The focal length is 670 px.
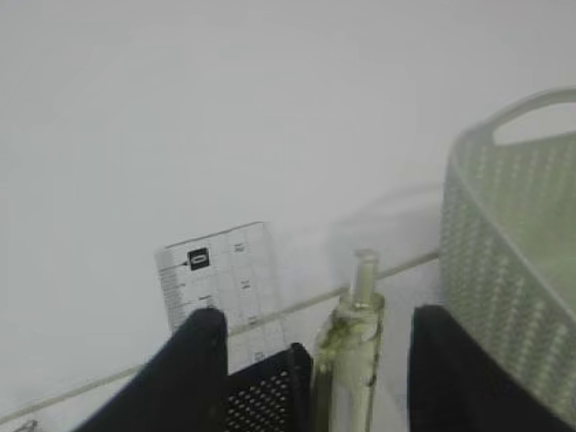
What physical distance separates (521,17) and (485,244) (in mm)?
438

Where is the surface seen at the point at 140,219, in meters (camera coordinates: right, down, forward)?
(-0.083, 0.002, 0.385)

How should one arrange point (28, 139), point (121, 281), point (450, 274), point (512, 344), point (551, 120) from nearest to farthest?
point (512, 344) → point (450, 274) → point (121, 281) → point (28, 139) → point (551, 120)

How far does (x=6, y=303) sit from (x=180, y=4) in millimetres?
366

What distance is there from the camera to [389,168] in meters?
0.434

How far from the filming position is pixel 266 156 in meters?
0.437

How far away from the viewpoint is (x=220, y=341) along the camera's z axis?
4.26 inches

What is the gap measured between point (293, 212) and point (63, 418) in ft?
0.546

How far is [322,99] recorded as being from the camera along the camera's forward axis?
0.496 metres

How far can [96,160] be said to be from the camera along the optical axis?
0.426 m

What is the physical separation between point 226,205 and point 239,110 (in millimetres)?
106

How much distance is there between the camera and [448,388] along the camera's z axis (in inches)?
3.71

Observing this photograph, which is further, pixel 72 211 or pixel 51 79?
pixel 51 79

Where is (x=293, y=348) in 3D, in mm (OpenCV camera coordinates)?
(2, 36, 186)

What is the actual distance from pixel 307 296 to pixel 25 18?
0.387m

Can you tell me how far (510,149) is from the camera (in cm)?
32.5

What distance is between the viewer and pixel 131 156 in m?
0.430

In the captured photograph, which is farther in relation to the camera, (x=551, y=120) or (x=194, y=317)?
(x=551, y=120)

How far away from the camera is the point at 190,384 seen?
0.092 metres

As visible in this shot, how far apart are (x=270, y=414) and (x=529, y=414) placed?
11.3cm

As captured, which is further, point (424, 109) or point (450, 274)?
point (424, 109)

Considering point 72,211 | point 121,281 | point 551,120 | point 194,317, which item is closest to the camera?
point 194,317

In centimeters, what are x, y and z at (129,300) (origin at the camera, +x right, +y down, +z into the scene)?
(-7.8, 4.1, 33.9)
